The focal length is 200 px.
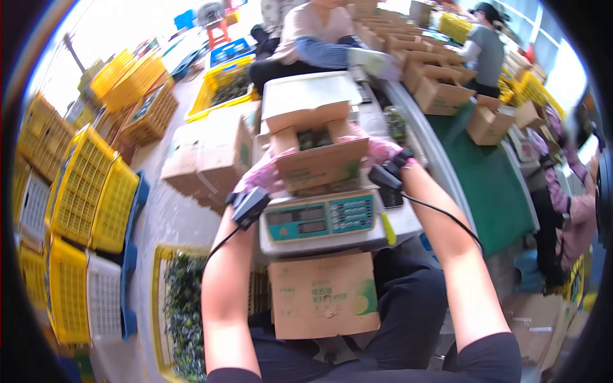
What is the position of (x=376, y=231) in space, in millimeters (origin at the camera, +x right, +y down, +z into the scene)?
(189, 97, 546)

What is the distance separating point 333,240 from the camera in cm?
53.9

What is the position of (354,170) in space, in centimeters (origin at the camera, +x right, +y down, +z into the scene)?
(10.1, -6.5, 45.8)

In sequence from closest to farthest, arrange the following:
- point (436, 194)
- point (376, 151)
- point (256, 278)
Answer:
point (436, 194) < point (376, 151) < point (256, 278)

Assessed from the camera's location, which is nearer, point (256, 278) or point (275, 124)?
point (275, 124)

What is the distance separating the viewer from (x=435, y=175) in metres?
0.570

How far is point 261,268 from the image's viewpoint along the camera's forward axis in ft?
2.337

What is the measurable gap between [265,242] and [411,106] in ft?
2.440

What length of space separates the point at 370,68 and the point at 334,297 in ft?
2.573

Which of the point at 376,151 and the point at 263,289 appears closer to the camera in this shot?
the point at 376,151

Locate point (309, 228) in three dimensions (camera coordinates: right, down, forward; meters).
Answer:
(-0.005, 0.079, 0.516)

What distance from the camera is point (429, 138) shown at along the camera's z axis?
1.944 ft

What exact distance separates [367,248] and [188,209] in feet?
3.180

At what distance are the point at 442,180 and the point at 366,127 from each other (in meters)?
0.352

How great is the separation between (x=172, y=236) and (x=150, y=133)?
101.6 cm

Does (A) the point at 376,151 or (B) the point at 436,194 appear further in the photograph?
(A) the point at 376,151

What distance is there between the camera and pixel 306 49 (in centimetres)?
61.4

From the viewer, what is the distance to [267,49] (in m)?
1.414

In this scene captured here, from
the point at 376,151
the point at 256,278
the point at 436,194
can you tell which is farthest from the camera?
the point at 256,278

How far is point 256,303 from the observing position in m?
0.626

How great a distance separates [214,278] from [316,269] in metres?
0.312

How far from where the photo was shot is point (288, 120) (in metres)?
0.389

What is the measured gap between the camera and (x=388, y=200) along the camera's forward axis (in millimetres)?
549
